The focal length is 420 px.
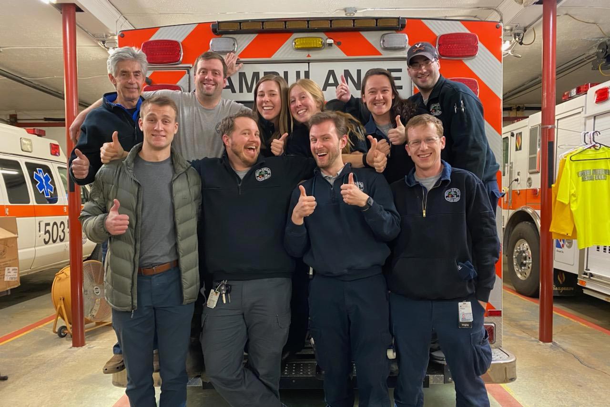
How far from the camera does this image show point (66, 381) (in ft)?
13.4

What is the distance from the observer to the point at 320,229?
240 centimetres

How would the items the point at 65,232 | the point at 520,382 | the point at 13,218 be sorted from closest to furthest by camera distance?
the point at 520,382
the point at 13,218
the point at 65,232

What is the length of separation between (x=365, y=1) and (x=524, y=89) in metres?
7.88

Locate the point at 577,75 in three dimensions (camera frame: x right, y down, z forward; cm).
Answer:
(723, -339, 1120)

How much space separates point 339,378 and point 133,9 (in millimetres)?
6592

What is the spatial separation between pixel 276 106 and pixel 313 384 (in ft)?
6.04

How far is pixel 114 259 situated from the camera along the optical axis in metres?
2.35

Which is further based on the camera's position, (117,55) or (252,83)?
(252,83)

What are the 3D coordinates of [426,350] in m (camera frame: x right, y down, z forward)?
(0.68, 0.82, 2.38)

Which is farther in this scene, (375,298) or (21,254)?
(21,254)

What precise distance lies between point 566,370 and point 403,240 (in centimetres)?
308

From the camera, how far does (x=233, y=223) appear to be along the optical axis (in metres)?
2.48

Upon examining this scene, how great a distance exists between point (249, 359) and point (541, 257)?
4.07 m

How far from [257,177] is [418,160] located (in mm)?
946

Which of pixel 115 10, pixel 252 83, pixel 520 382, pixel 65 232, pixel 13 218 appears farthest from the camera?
pixel 65 232

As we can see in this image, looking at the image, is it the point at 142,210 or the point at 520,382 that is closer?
the point at 142,210

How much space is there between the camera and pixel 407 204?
2.45 metres

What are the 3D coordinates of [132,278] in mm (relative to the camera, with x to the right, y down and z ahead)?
(-946, 410, 2322)

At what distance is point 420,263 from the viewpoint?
7.73ft

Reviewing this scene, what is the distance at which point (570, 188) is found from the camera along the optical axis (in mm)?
4965

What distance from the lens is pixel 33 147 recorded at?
24.6 feet

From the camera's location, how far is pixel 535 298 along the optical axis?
23.1 ft
